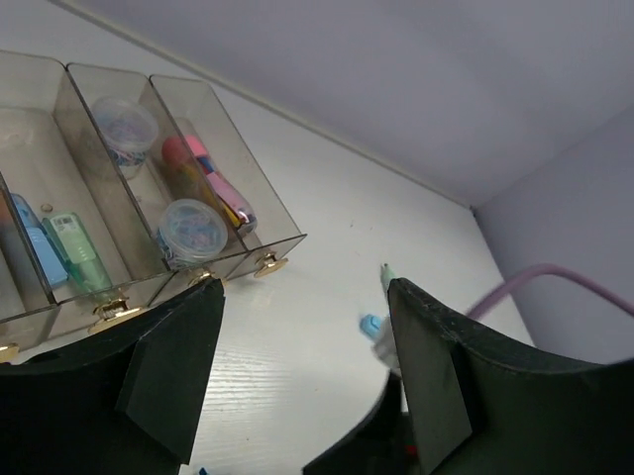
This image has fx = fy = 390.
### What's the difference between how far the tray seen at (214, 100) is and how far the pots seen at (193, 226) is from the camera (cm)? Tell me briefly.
Looks like 10 centimeters.

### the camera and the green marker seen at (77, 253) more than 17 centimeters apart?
Yep.

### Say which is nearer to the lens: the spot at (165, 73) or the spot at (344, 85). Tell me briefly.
The spot at (165, 73) is closer to the camera.

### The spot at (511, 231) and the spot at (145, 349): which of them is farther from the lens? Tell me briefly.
The spot at (511, 231) is deeper.

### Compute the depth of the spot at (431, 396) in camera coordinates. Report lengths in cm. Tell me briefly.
About 9 centimeters.

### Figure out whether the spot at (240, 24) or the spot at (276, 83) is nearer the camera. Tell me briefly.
That's the spot at (240, 24).

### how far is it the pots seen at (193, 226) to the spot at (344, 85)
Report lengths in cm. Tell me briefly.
Around 42 centimeters.

